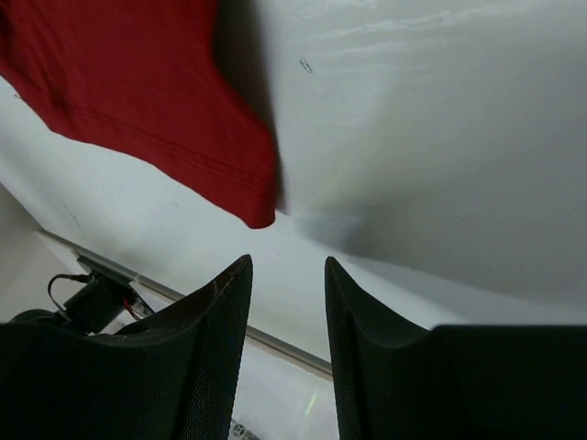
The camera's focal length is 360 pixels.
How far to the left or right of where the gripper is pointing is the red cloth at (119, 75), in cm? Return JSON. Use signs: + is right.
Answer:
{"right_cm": -7.6}
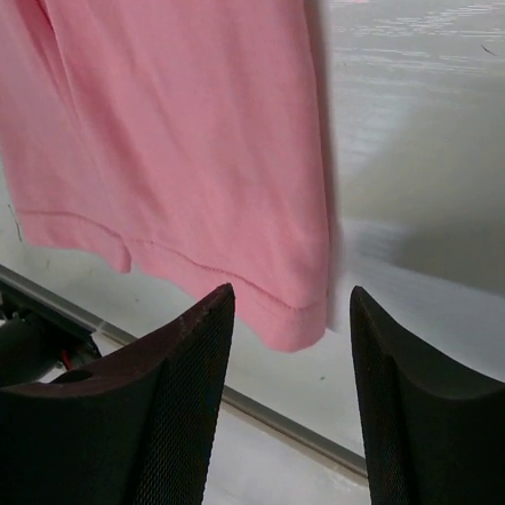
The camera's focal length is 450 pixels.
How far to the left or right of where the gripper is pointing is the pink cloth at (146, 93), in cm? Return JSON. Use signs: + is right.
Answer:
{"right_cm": -6.0}
